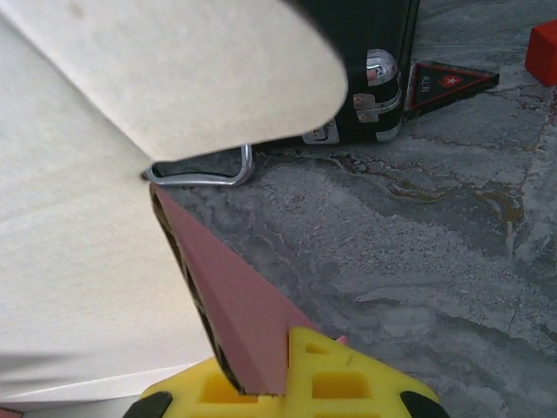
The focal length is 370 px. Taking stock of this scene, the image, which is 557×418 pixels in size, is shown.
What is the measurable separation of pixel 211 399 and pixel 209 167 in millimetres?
255

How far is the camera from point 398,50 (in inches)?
8.91

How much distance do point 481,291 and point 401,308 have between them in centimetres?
3.8

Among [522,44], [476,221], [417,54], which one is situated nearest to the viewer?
[476,221]

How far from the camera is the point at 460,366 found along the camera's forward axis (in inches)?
6.14

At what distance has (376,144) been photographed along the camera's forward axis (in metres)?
0.26

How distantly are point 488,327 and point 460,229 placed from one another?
0.181 ft

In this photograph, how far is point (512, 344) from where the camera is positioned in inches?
6.09

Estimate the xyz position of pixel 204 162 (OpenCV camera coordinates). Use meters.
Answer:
(-0.063, -0.039, 0.315)

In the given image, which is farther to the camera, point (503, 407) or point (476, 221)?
point (476, 221)

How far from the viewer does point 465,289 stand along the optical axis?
0.18m

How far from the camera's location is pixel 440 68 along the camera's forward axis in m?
0.28

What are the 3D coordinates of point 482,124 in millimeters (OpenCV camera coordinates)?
(135, -56, 241)

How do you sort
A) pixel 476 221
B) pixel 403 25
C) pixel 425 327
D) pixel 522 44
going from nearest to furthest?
1. pixel 425 327
2. pixel 476 221
3. pixel 403 25
4. pixel 522 44

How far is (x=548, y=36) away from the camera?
0.757 ft

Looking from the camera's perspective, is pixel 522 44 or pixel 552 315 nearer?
pixel 552 315

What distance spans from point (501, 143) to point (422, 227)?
3.12 inches

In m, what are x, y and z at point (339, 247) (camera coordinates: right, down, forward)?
(0.036, 0.023, 0.215)

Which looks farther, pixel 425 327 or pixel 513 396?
pixel 425 327

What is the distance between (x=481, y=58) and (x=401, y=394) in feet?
0.99

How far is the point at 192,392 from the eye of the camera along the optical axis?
0.06 m

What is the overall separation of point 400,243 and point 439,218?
0.088 ft

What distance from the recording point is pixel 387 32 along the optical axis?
0.753ft
